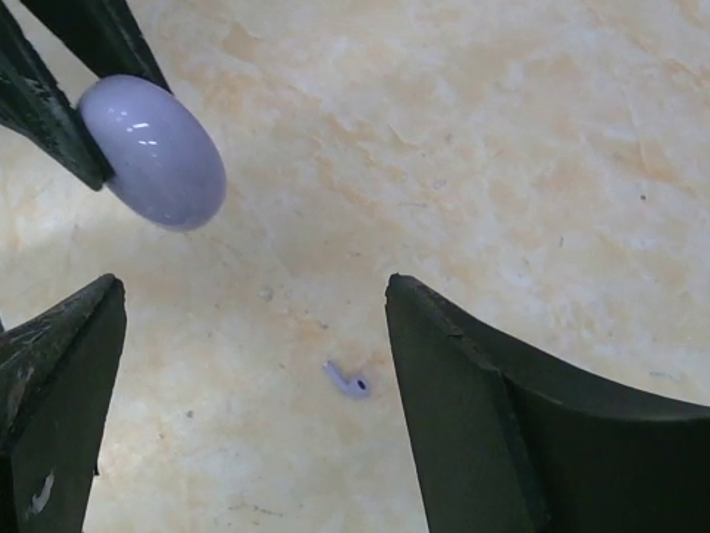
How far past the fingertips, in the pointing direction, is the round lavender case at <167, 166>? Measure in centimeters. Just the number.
2.3
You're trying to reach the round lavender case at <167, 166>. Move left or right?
left
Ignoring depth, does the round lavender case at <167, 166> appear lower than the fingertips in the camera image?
no
